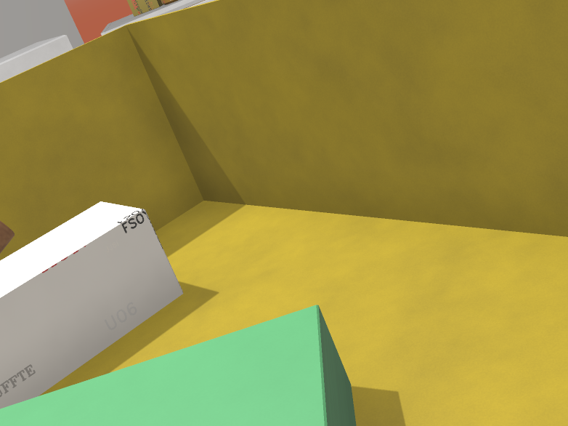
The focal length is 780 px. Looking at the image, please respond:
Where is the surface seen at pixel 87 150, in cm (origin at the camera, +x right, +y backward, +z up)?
(-16.0, -63.9, 5.1)

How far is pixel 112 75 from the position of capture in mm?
648

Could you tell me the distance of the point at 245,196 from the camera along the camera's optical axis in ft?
2.141

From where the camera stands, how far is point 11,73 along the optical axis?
2.004 metres

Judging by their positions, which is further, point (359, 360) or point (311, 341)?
point (359, 360)

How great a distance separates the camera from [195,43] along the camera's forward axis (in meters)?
0.590

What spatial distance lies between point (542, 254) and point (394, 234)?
0.363 feet

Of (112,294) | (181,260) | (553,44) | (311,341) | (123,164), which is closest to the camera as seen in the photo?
(311,341)

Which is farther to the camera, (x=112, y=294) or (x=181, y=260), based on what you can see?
(x=181, y=260)

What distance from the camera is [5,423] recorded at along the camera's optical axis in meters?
0.362

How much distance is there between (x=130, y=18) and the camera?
7.895 feet

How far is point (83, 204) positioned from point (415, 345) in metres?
0.351

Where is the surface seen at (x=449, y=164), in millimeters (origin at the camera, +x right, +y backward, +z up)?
(97, -460, 28)

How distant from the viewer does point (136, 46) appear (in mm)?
657

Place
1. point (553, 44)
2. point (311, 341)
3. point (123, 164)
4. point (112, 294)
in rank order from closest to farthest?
1. point (311, 341)
2. point (553, 44)
3. point (112, 294)
4. point (123, 164)

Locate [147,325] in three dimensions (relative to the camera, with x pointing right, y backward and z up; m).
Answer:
(-0.090, -0.516, -0.074)

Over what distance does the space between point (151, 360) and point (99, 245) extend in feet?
0.498

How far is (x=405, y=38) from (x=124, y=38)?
300 millimetres

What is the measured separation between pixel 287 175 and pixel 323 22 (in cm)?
14.5

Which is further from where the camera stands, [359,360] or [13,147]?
[13,147]

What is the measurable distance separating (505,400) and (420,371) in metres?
0.048

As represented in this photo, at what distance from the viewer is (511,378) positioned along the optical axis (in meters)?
0.335

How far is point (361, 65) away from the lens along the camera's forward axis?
47.1 centimetres
